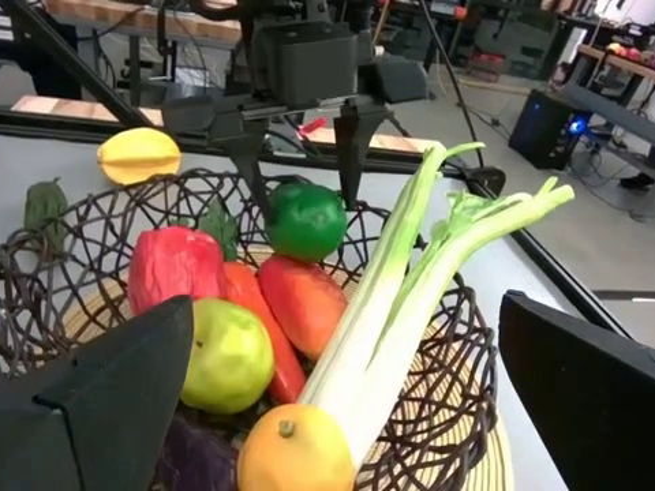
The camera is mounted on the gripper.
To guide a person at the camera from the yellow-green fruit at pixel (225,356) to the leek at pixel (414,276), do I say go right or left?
right
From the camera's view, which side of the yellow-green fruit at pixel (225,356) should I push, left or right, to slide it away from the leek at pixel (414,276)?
right
